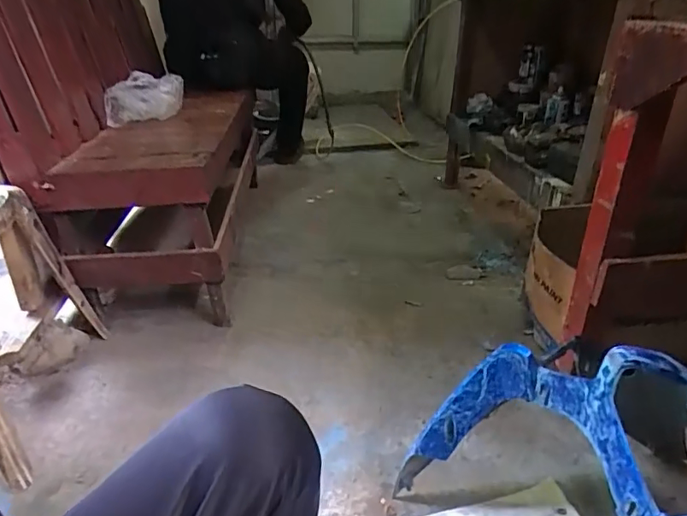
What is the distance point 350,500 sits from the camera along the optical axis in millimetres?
832

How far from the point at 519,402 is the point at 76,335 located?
0.962m

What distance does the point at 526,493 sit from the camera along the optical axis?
815mm

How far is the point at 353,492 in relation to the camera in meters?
0.845

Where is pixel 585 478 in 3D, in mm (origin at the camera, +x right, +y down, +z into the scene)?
(410, 374, 874)

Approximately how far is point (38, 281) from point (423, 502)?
0.922 m

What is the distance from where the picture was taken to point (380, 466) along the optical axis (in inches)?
35.58

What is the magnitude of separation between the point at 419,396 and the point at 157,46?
1.499m

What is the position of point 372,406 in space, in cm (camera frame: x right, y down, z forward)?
(5.6, 29.0, 100.9)

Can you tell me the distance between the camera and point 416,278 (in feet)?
5.164

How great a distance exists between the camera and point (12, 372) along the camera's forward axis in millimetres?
1084

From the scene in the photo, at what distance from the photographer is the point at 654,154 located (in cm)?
73.0

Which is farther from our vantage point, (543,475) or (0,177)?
(0,177)

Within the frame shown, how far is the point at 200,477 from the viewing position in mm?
347

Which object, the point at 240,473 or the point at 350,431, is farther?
the point at 350,431

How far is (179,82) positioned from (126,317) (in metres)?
0.621

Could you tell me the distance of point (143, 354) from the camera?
1.185 m

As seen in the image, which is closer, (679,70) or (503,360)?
(679,70)

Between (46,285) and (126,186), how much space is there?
1.079ft

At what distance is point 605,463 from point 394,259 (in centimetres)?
108.4

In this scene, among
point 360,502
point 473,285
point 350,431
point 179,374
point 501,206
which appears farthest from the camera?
point 501,206

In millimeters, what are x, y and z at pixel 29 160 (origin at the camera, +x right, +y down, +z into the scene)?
(-613, -191, 1006)

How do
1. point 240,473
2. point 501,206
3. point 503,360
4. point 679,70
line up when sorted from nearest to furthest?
1. point 240,473
2. point 679,70
3. point 503,360
4. point 501,206
